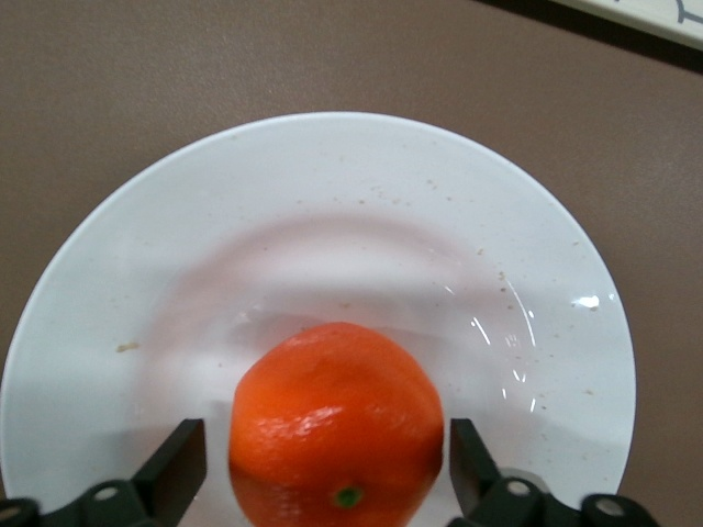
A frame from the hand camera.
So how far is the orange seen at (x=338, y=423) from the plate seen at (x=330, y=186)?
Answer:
7.6 centimeters.
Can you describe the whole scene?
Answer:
A white plate with some crumbs and small stains rests on a plain brown surface, and a shiny orange fruit with a small green spot lies on it. Two black gripper fingers reach in from the bottom edge, one on each side of the fruit. Part of a pale object shows in the top right corner.
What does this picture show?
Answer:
An orange citrus fruit sits on a white plate, with the two dark fingers of a gripper on either side of it.
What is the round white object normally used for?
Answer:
Serving or holding food
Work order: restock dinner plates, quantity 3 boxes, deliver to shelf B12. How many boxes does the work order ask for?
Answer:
3 boxes
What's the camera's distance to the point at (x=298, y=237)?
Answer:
15.8 centimeters.
